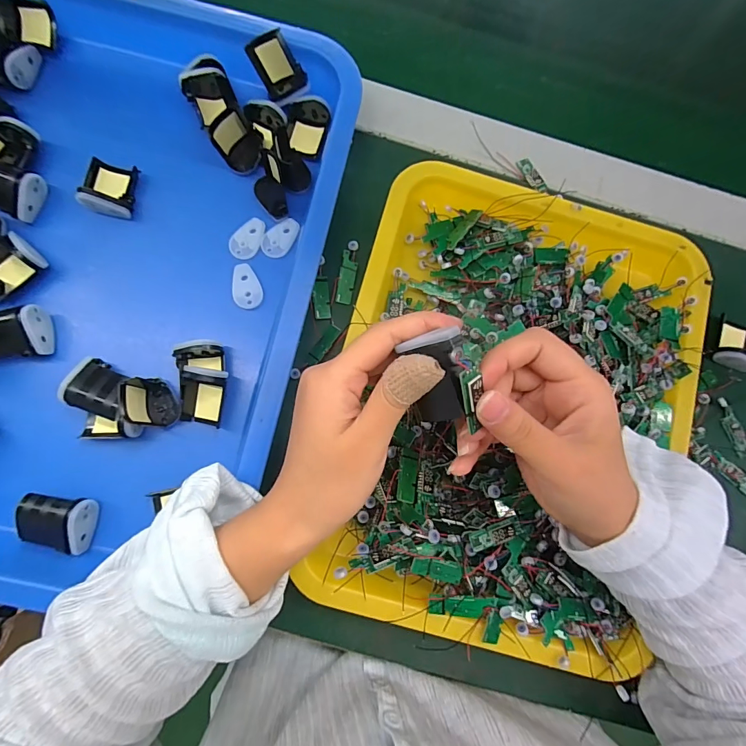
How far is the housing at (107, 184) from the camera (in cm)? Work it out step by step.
Endpoints: (77, 188), (136, 203)
Physical size ≈ 4.6 cm
Size in pixels = √((136 − 77)² + (203 − 188)²) = 61 px
Focal length ≈ 390 px
Distance from the camera = focal length × physical size ÷ size in pixels = 390 × 4.6 ÷ 61 = 29.4 cm
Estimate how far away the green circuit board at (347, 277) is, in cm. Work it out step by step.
Endpoints: (352, 242), (343, 304)
Physical size ≈ 5.1 cm
Size in pixels = √((352 − 343)² + (304 − 242)²) = 63 px
Distance from the camera = focal length × physical size ÷ size in pixels = 390 × 5.1 ÷ 63 = 31.6 cm
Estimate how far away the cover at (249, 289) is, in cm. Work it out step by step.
Endpoints: (246, 263), (246, 310)
Physical size ≈ 3.7 cm
Size in pixels = 310 − 263 = 47 px
Distance from the camera = focal length × physical size ÷ size in pixels = 390 × 3.7 ÷ 47 = 30.7 cm
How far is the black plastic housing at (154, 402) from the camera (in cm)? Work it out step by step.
Endpoints: (120, 403), (179, 403)
Physical size ≈ 4.0 cm
Size in pixels = 179 − 120 = 59 px
Distance from the camera = focal length × physical size ÷ size in pixels = 390 × 4.0 ÷ 59 = 26.4 cm
